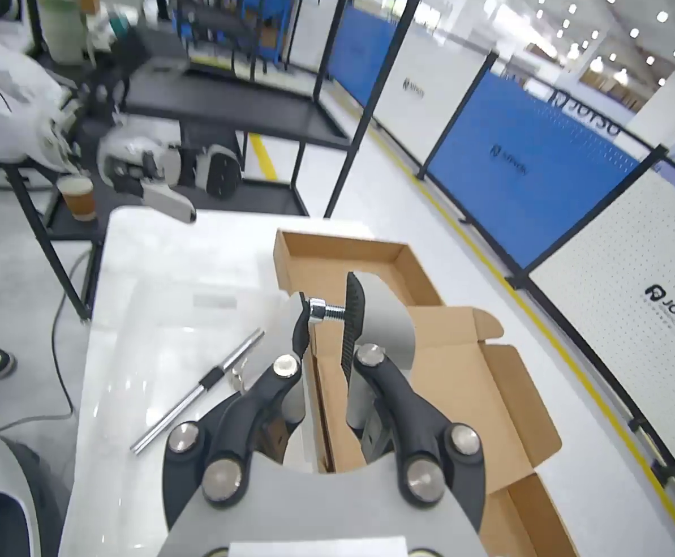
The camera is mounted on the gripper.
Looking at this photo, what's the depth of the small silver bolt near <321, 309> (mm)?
It's roughly 119 millimetres from the lens.

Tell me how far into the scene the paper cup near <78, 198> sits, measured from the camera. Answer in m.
Roughly 0.615 metres.

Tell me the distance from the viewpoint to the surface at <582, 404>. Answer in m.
Approximately 1.373 metres.

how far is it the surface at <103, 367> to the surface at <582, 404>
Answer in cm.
About 199.9 centimetres apart.

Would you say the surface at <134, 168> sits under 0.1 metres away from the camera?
No

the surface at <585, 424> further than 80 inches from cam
No

